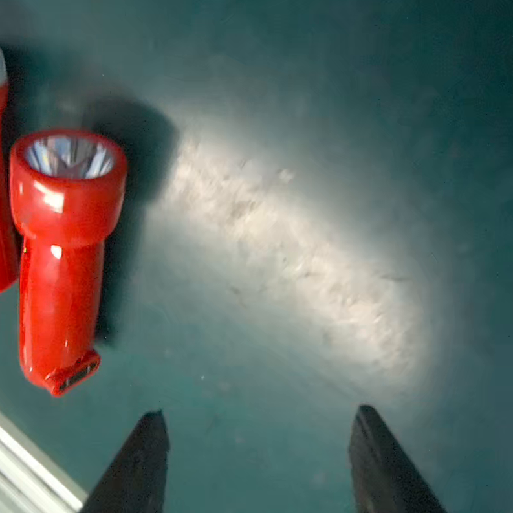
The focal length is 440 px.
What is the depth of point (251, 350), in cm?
21.1
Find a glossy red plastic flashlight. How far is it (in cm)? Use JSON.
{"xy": [67, 165], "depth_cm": 17.7}
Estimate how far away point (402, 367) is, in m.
0.187
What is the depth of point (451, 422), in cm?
18.7
